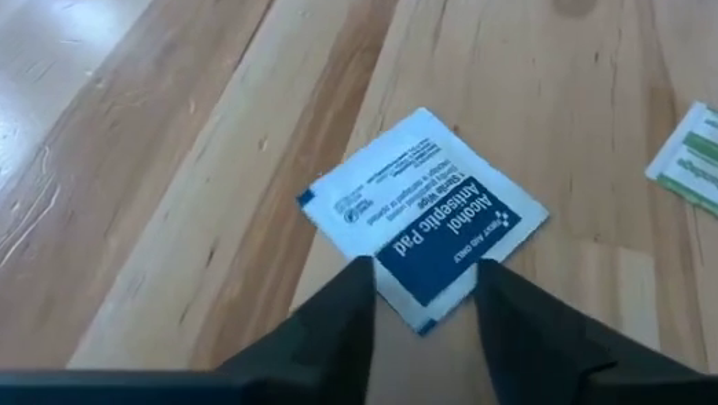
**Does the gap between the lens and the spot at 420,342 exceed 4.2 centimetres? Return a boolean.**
true

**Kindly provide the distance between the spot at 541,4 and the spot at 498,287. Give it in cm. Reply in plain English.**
Around 8 centimetres.

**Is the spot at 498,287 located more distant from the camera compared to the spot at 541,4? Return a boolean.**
false

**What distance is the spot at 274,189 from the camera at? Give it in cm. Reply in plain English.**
Its depth is about 10 centimetres.

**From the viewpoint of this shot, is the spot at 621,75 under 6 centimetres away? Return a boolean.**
false

